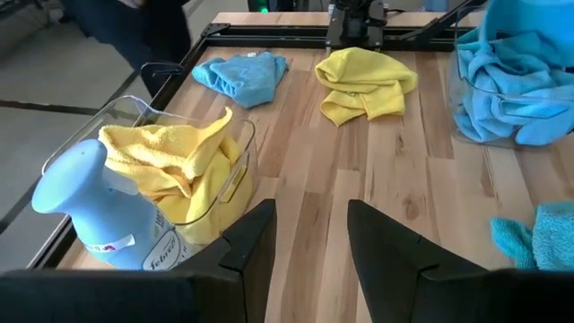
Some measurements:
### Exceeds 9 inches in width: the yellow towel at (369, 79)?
no

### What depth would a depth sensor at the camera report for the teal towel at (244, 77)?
22.7 inches

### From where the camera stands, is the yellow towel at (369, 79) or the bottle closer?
the bottle

